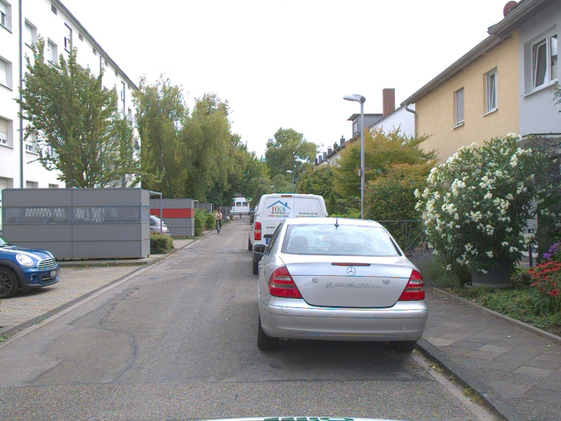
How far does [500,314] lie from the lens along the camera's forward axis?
25.2ft

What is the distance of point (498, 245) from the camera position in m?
9.11

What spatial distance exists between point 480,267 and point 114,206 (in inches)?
511

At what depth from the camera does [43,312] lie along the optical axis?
366 inches

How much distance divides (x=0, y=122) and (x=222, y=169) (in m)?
26.0

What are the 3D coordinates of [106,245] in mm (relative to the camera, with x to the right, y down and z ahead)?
(-5785, 1104, 18760)

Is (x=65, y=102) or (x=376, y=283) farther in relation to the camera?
(x=65, y=102)

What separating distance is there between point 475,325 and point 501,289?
161 centimetres

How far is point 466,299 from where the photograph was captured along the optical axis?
29.1 feet

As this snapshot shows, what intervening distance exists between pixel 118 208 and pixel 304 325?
14.5 metres

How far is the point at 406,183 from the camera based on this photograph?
15.1m

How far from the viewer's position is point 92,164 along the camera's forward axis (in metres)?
23.1

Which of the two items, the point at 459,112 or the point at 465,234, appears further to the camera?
the point at 459,112

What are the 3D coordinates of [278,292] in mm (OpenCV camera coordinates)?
(-18, 761, 5514)

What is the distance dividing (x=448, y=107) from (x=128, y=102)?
139ft

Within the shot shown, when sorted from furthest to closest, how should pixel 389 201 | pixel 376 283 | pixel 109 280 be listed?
pixel 389 201 → pixel 109 280 → pixel 376 283

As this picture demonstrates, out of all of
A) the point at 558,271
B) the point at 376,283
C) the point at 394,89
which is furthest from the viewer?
the point at 394,89

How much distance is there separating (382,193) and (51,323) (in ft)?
31.0

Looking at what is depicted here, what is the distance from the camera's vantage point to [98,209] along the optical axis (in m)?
18.7

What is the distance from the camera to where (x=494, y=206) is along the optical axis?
9068mm

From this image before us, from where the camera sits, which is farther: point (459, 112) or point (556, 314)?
point (459, 112)

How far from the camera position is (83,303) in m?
10.1

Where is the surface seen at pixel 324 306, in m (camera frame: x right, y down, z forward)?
(0.43, 0.89, 5.50)
